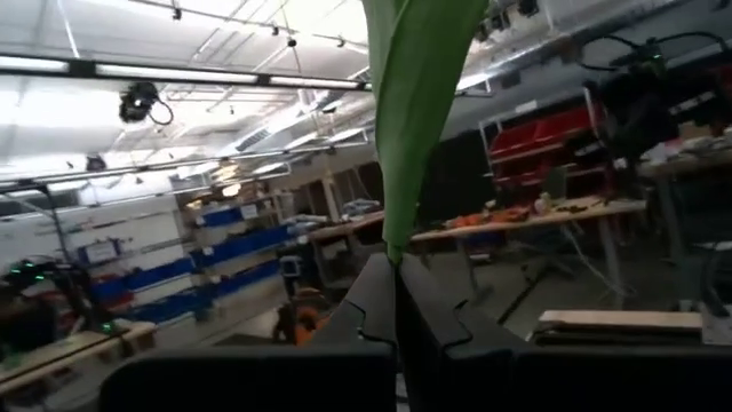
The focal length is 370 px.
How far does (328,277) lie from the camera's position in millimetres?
4365

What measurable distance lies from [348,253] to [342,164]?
166.2 cm

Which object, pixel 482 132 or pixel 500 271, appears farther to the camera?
pixel 482 132

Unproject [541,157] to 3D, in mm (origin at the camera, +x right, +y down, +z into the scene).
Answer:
(2075, -623, 4420)

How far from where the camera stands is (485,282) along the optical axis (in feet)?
13.66

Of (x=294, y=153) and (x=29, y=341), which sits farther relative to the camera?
(x=294, y=153)

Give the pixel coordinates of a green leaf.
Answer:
(403,218)

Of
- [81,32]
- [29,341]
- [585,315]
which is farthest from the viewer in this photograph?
[81,32]

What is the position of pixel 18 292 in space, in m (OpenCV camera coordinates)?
(-1.901, 0.451, 1.996)

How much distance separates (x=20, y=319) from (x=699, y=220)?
4.82 m

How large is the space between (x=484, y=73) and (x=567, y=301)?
3243 millimetres

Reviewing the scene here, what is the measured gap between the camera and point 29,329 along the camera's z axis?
2263 millimetres

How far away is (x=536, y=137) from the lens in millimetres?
4457

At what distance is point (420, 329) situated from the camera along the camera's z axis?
0.236 ft

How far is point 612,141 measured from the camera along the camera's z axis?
499 mm

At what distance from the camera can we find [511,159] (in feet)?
15.12

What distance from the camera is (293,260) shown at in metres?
4.54

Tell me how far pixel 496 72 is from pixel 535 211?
2.70m
